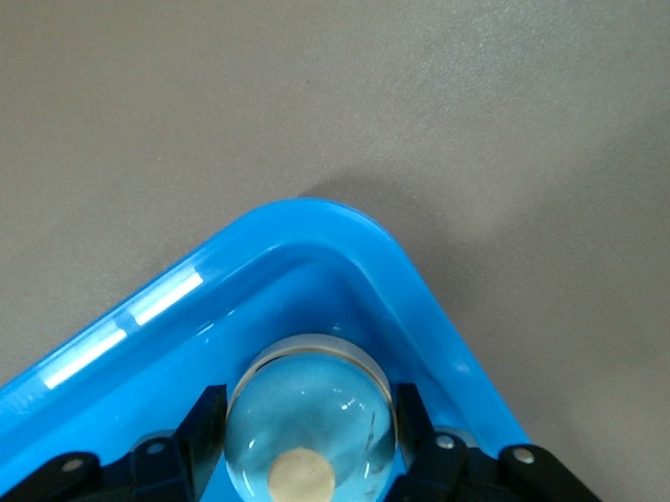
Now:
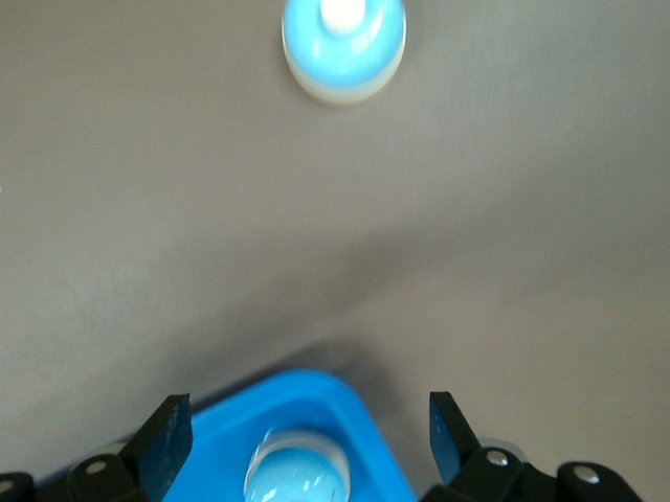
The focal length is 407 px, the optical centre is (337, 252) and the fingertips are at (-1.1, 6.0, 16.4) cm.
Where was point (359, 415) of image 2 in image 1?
[405, 277]
